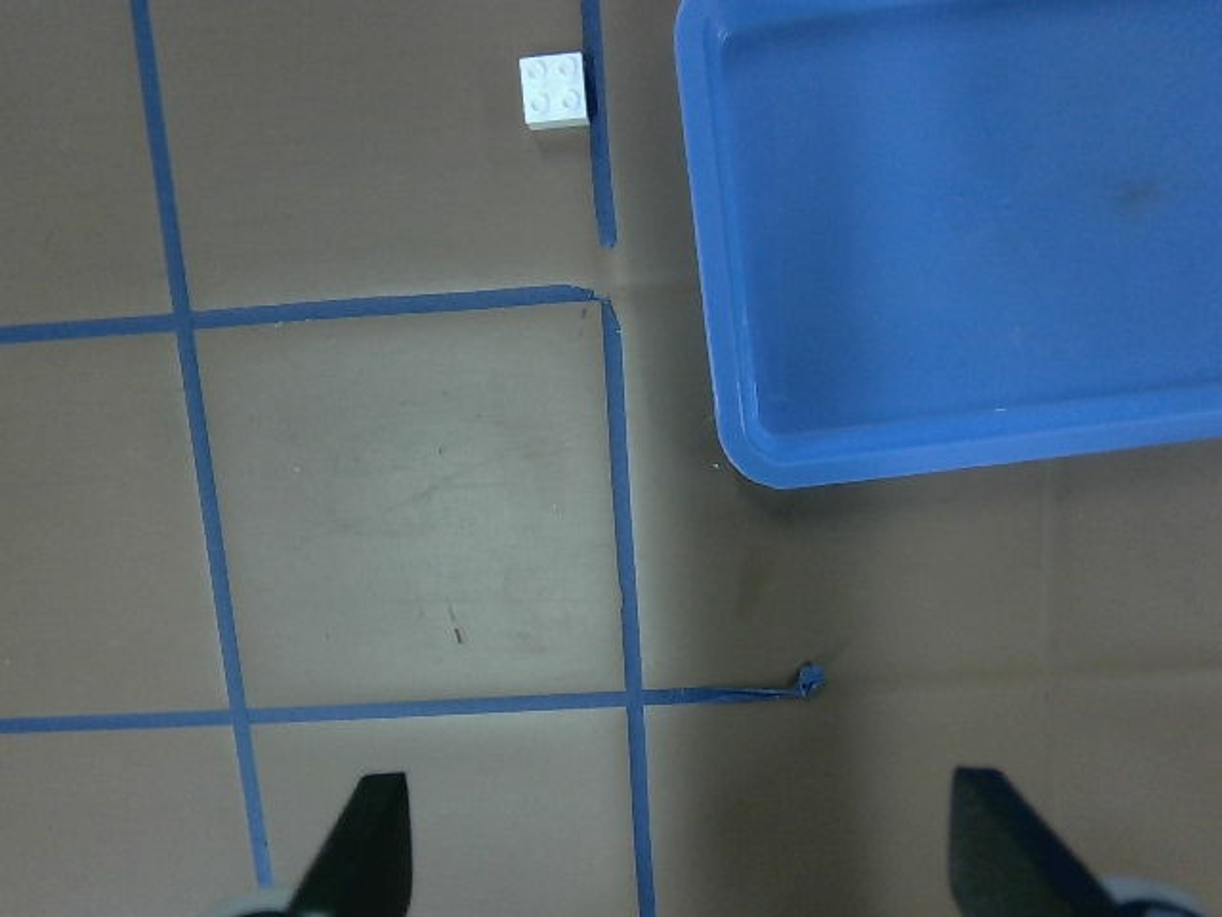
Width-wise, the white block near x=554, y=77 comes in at 1.2 in.
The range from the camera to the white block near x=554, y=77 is 17.7 in.
